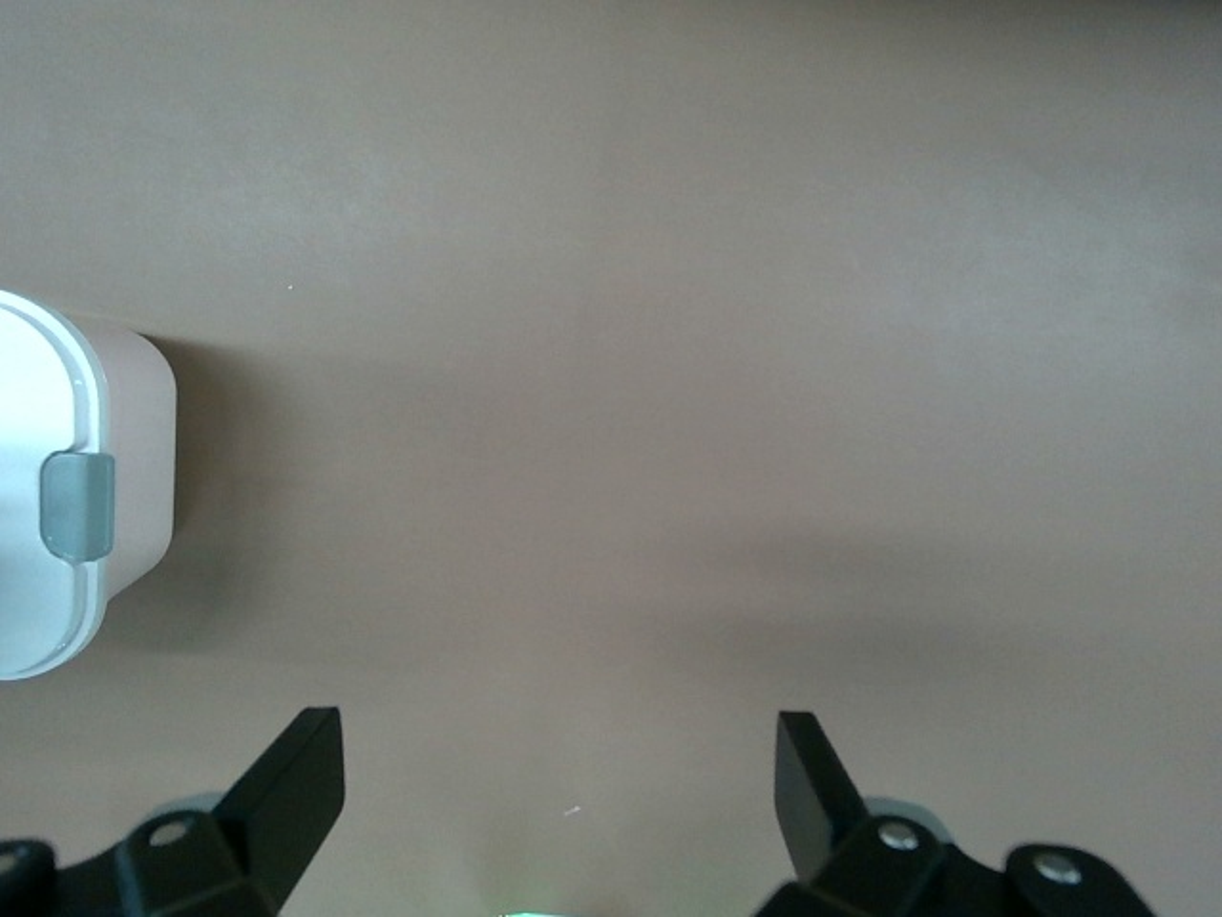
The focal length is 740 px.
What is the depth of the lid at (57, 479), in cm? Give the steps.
Actual size ≈ 20.8 cm
Endpoints: (57, 316), (57, 663)
Apparent size = 663 - 316 = 347 px
Depth = focal length × actual size / apparent size = 740 × 20.8 / 347 = 44.4 cm
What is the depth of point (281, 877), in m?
0.13
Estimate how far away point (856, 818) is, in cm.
11.3
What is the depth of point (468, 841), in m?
0.64
